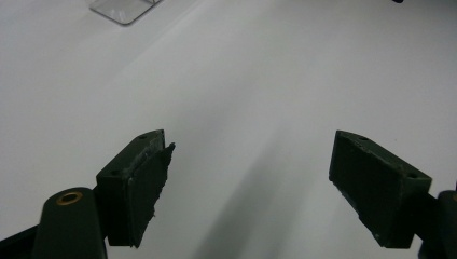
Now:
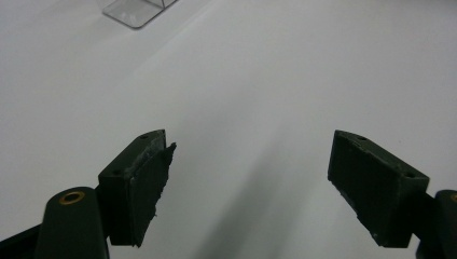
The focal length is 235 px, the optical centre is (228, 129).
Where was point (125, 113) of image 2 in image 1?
[116, 114]
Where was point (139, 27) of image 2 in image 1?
[128, 24]
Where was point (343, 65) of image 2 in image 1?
[338, 62]
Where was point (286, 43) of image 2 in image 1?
[280, 40]
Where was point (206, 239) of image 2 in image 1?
[203, 243]
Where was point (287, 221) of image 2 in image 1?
[285, 222]
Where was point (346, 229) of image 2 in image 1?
[345, 229]
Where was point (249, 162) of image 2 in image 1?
[246, 162]
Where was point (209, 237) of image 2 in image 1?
[206, 241]
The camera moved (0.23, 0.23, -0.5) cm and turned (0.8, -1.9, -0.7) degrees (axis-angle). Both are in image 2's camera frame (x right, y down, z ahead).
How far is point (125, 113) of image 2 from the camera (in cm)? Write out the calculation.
In image 1: (116, 114)
Lens distortion: small
Corrected for the turn = (116, 114) rotated by (-0.8, 1.9, 0.7) degrees = (126, 116)
Parallax in y = 116 - 113 = 3 px, too small to triangulate
Depth by eye: about 19.6 cm
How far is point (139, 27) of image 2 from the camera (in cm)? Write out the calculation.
In image 1: (128, 24)
Lens distortion: small
Corrected for the turn = (128, 24) rotated by (-0.8, 1.9, 0.7) degrees = (139, 28)
Parallax in y = 28 - 27 = 1 px, too small to triangulate
Depth by eye: about 24.8 cm
